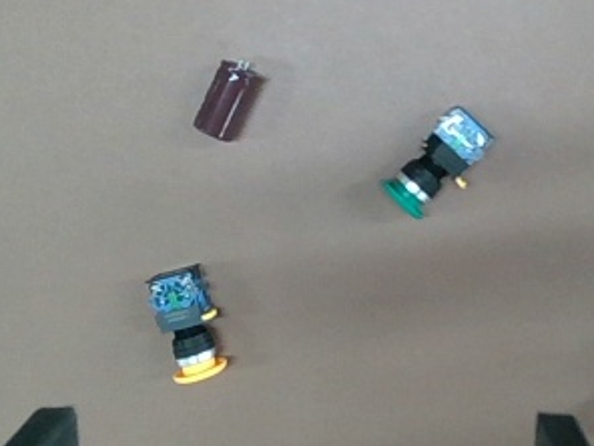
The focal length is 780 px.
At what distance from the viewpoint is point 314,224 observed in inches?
22.34

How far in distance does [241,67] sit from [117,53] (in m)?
0.099

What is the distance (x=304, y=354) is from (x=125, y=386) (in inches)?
5.48

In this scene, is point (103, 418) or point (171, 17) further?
point (103, 418)

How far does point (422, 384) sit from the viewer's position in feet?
1.902

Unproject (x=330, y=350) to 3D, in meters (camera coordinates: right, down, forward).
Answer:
(0.025, 0.093, 0.585)

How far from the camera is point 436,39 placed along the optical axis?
52.8 centimetres

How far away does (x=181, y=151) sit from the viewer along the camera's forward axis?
57.1 cm

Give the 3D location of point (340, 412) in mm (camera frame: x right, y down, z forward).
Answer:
(33, 140, 593)

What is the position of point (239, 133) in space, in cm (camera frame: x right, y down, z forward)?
(-4.0, -6.5, 56.0)

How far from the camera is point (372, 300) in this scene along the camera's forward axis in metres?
0.573

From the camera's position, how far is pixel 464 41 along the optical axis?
526 millimetres

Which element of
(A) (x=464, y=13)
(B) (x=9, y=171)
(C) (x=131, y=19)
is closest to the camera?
(A) (x=464, y=13)

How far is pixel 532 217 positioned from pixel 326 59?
0.185 m

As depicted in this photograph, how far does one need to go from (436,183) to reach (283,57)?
0.459ft

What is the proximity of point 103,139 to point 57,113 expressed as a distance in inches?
1.54

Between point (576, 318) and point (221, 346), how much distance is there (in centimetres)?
26.1

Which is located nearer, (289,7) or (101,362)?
(289,7)

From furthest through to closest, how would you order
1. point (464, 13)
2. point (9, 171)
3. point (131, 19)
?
point (9, 171) > point (131, 19) > point (464, 13)

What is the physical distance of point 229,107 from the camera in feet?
1.750

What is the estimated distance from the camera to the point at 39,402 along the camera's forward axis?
24.67 inches

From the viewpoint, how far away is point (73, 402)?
62.2cm

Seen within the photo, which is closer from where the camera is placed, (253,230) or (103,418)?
(253,230)
